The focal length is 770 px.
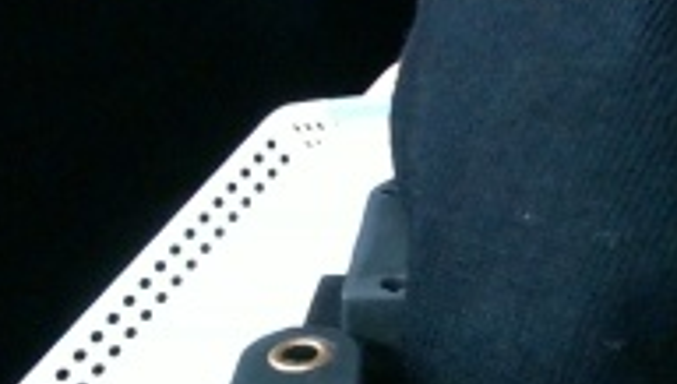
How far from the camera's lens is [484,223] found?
2.72 inches

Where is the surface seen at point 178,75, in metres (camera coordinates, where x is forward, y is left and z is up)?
(1.287, 0.254, 0.188)

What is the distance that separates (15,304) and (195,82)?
43.6 cm

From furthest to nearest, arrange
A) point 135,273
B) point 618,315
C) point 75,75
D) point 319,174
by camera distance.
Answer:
point 75,75 > point 319,174 > point 135,273 > point 618,315

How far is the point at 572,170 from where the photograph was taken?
65mm

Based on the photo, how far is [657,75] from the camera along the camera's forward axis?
63 mm

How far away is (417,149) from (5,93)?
3.917ft

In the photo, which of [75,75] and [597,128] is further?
[75,75]

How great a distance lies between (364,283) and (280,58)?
51.94 inches

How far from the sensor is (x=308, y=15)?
1.398 m

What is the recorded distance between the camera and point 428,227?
7.5 cm

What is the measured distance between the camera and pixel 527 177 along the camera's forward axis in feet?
0.220

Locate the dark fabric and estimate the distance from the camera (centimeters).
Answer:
[647, 44], 6.3 centimeters

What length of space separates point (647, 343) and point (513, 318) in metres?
0.012

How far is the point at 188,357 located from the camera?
21.65 inches

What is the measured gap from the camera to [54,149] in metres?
1.206

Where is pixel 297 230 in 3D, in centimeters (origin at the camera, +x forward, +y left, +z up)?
(59.7, 2.9, -3.0)

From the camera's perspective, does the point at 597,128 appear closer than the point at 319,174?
Yes
